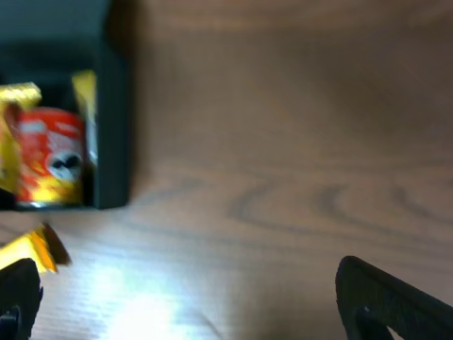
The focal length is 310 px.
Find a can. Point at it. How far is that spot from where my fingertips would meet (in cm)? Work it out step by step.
Where the fingertips would meet: pixel (182, 281), depth: about 9.5 cm
Can: pixel (52, 128), depth: about 31.6 cm
Ahead = object depth - fingertip depth = 31.6 - 9.5 = 22.1 cm
Right of the fingertips: about -13.5 cm
Down from the fingertips: about -7.6 cm
Straight-line distance = sqrt(ahead^2 + right^2 + down^2) = sqrt(22.1^2 + (-13.5)^2 + (-7.6)^2) = 27.0 cm
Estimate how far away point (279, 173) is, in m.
0.341
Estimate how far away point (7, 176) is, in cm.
36.1
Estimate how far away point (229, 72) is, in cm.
35.9
